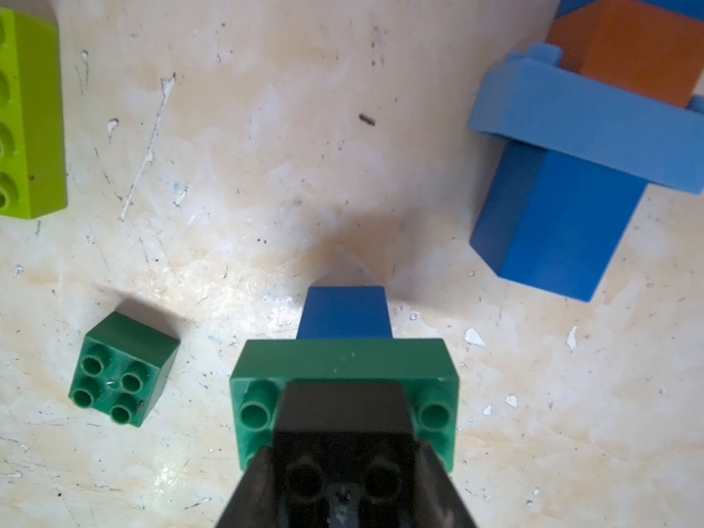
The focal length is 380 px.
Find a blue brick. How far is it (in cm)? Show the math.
Location: (345, 313)
Edge pixels: (302, 312), (388, 312)
Apparent span = 388 − 302 = 86 px
Physical span ≈ 3.2 cm
Distance = focal length × physical span / apparent span = 380 × 3.2 / 86 = 14.1 cm
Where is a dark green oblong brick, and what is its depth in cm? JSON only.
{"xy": [342, 359], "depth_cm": 10.9}
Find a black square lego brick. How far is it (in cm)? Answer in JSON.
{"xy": [342, 420], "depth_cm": 8.6}
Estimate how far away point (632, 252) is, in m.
0.149
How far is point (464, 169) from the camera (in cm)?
14.3
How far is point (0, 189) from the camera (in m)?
0.127
